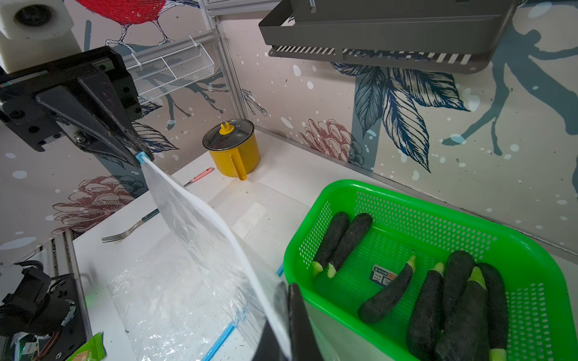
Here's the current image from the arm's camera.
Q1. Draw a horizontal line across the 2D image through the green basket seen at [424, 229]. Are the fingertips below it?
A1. Yes.

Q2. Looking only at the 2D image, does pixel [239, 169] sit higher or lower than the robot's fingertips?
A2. Higher.

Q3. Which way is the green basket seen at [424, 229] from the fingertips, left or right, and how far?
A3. Right by 280 millimetres.

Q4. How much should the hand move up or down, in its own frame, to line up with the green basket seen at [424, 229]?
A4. Down by 188 millimetres.

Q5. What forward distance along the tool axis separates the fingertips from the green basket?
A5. 269 millimetres.

